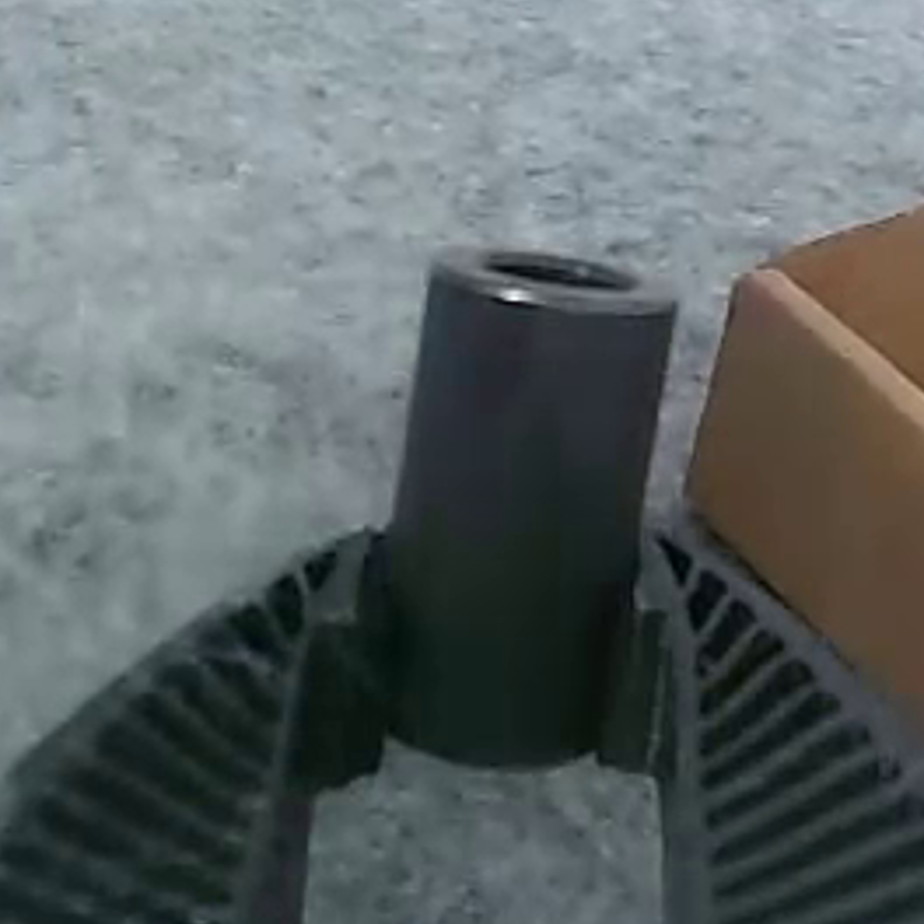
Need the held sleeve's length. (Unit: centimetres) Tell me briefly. Looks like 4.0 centimetres.
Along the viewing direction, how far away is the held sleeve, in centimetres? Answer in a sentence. It's about 11.7 centimetres away.
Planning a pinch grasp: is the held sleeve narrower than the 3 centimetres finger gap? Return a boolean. True
